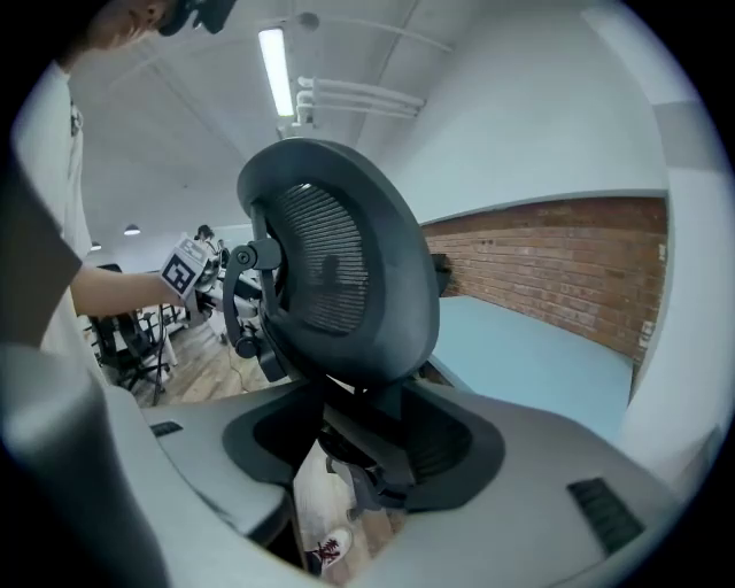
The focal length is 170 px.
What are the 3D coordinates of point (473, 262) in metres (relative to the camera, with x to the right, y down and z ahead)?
(0.830, -0.235, 1.205)

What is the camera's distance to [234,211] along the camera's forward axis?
395.5cm

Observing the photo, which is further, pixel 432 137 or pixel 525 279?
pixel 432 137

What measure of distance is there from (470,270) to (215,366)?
8.210 ft

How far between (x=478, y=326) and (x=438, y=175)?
4.348ft

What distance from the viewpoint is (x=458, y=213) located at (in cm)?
115.2

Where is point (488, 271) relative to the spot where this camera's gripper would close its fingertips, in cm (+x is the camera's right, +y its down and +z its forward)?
(87.4, -20.2, 96.7)

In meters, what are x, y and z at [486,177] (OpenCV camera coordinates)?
(0.762, -0.736, 0.847)

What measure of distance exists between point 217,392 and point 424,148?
9.473 feet

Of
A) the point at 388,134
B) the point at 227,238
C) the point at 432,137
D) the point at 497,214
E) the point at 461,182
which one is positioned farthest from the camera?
the point at 227,238

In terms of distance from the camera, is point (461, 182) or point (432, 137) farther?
point (432, 137)

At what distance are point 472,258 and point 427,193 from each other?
778 mm

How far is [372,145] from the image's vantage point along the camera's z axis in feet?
7.74

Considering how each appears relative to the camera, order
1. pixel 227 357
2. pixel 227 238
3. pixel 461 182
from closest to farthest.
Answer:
pixel 461 182 → pixel 227 357 → pixel 227 238

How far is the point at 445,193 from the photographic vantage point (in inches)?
49.34

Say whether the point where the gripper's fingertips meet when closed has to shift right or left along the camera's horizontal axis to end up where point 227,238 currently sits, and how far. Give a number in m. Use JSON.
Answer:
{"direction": "left", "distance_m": 4.229}

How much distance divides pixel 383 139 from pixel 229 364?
3658 millimetres

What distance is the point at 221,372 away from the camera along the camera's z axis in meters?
1.25

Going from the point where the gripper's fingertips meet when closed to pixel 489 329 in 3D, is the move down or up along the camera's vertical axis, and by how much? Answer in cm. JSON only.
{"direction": "down", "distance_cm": 12.0}

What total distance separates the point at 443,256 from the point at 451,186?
0.60 m

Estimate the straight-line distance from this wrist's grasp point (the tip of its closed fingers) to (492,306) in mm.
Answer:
1237

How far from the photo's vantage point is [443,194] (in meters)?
1.27

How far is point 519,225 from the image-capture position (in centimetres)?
79.5

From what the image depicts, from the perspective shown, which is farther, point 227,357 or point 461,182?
point 227,357

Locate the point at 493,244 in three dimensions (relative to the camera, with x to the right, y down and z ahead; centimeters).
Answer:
(87.2, -33.5, 101.0)

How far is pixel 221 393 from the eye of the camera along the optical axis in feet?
3.33

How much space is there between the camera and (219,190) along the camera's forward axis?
3468 millimetres
